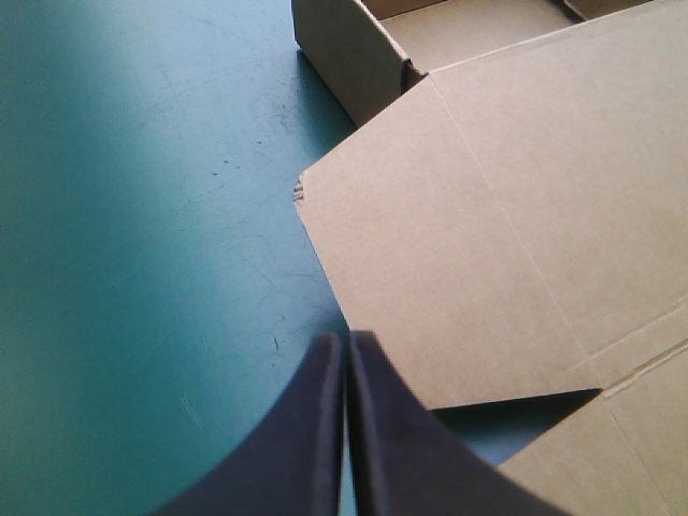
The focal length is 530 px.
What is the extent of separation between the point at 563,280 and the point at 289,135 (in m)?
0.241

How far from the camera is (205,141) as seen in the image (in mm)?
399

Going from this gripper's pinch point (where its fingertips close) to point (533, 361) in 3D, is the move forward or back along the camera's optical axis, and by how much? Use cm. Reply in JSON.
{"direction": "forward", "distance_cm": 9.6}

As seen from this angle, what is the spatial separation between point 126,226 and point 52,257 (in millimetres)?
47

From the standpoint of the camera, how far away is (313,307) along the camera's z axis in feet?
1.030

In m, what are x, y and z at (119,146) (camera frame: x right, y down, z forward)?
(-0.162, -0.063, 0.395)

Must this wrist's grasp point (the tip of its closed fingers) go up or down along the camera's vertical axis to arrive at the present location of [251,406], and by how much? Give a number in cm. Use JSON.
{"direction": "down", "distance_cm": 6.0}

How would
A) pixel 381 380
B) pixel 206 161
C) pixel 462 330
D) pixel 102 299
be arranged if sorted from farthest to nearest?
1. pixel 206 161
2. pixel 102 299
3. pixel 462 330
4. pixel 381 380

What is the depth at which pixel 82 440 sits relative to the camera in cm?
26.9

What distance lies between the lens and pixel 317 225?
9.87 inches

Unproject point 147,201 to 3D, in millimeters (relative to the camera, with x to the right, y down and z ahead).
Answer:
(-130, -20, 363)

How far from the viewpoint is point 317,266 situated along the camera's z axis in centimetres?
33.2

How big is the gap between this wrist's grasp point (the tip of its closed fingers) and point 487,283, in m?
0.123

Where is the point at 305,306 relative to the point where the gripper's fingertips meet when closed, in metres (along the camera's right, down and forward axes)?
(-0.022, 0.013, 0.194)

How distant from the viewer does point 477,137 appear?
24.9 centimetres

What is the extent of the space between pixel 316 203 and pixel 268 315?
0.294 feet

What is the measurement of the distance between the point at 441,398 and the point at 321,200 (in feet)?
0.340

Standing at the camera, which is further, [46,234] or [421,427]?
[46,234]

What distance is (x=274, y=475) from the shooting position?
6.6 centimetres

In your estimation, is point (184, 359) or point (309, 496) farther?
point (184, 359)

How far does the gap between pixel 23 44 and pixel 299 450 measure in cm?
52.0

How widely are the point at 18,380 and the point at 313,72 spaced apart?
0.308 meters

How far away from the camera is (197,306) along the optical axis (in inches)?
12.37

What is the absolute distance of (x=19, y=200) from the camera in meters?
0.363

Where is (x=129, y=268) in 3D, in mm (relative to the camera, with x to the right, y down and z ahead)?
(-130, 23, 331)

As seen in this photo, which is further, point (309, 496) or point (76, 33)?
point (76, 33)

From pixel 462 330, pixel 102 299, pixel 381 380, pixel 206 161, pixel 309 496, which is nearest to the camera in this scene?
pixel 309 496
